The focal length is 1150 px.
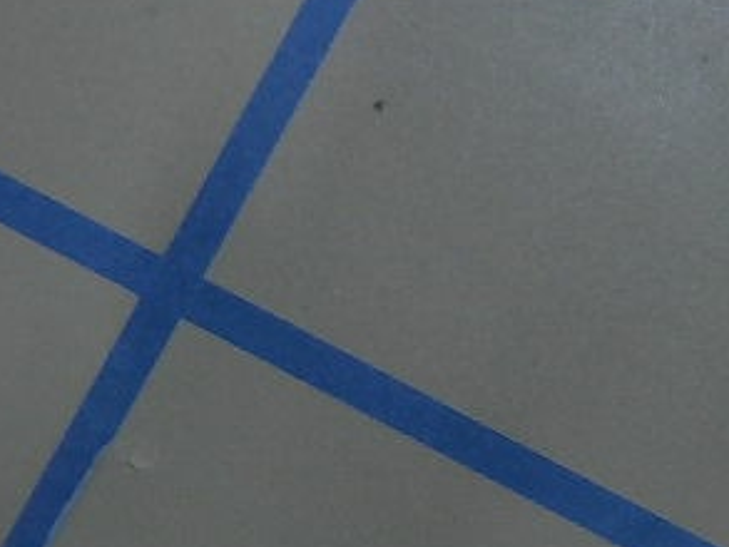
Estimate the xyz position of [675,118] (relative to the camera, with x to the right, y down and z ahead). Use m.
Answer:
(0.069, -0.035, 0.255)

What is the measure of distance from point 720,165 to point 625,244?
28mm

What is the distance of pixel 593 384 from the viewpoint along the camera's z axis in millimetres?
251

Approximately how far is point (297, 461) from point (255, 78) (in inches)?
3.33

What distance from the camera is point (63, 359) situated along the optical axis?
9.89 inches

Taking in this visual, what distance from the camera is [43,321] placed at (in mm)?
252

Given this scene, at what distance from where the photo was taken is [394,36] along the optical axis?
256mm

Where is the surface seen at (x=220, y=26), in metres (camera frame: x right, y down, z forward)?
(-0.032, -0.054, 0.256)

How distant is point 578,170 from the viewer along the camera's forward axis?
25.4cm

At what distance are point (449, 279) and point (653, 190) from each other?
0.163 ft

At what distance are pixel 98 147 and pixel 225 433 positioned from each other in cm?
6.8

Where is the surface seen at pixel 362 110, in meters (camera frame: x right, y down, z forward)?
(0.000, -0.036, 0.255)

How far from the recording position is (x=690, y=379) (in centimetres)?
25.1

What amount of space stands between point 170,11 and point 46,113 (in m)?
0.04

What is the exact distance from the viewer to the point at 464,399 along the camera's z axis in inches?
9.87

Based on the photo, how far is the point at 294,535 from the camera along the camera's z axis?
0.25m

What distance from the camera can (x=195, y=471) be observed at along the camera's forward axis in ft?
0.82
